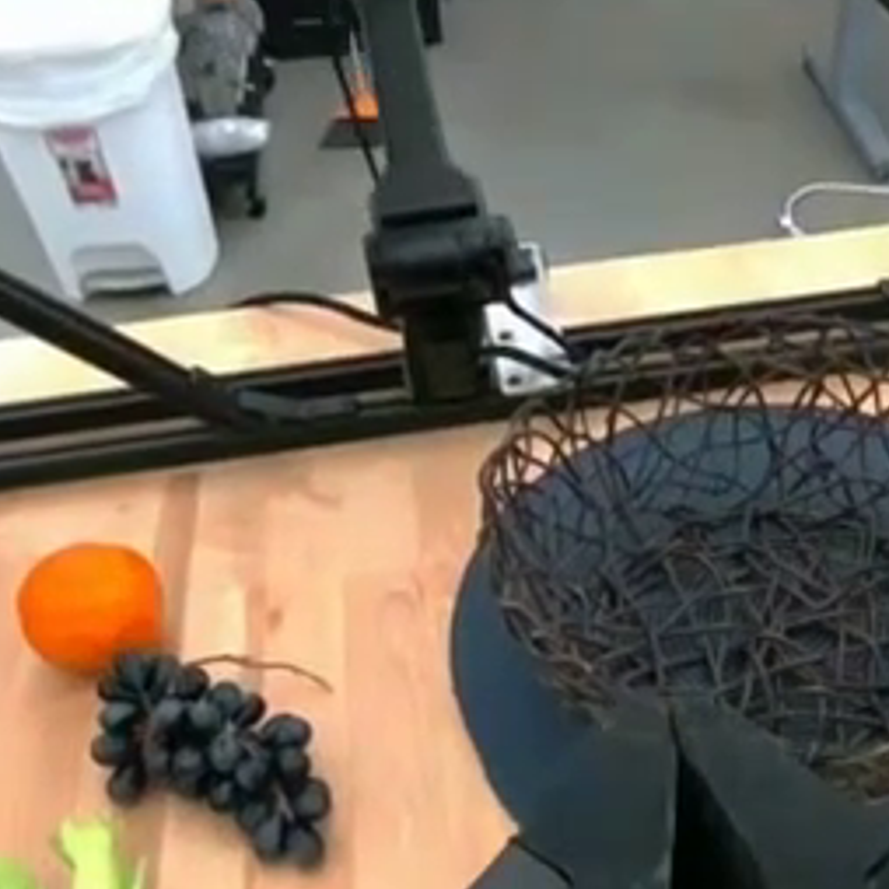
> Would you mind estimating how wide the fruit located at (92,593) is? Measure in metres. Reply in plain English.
0.072 m, roughly.
